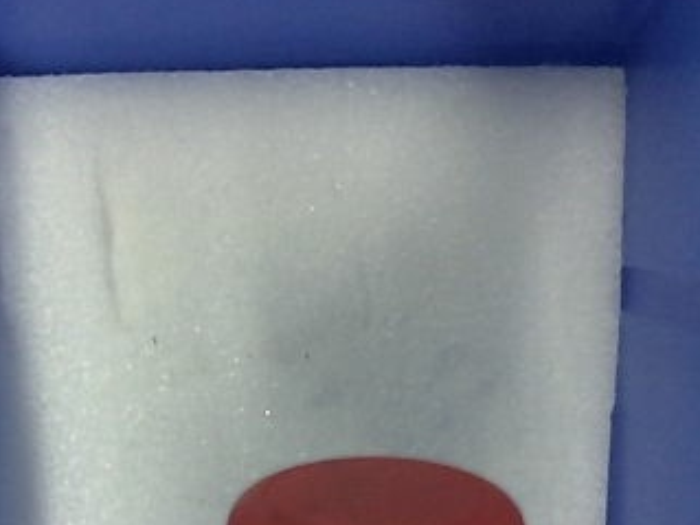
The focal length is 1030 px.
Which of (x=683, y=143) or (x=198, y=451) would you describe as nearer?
(x=683, y=143)

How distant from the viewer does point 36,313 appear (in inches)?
10.62

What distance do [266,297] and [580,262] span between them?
8.3 cm

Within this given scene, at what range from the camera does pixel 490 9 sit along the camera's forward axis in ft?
0.798

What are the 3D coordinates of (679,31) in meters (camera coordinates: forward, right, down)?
(0.232, 0.072, -0.050)

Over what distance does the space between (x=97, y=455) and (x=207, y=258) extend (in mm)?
63

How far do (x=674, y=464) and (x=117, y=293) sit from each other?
14.6 cm

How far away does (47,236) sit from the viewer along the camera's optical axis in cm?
26.8

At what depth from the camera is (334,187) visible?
0.268 meters

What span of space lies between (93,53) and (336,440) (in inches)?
4.64

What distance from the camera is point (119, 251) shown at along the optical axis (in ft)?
0.882

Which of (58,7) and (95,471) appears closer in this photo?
(58,7)

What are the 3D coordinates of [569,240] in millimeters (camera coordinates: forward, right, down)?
(272, 57, -5)

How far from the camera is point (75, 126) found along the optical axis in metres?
0.264

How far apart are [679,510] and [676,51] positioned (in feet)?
0.341

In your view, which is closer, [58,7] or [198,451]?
[58,7]

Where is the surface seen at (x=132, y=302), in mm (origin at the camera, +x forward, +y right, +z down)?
(270, -58, 10)

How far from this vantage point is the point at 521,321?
0.274 m

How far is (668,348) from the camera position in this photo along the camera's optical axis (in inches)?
9.55

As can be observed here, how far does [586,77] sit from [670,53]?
3.3 centimetres

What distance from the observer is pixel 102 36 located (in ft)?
0.805
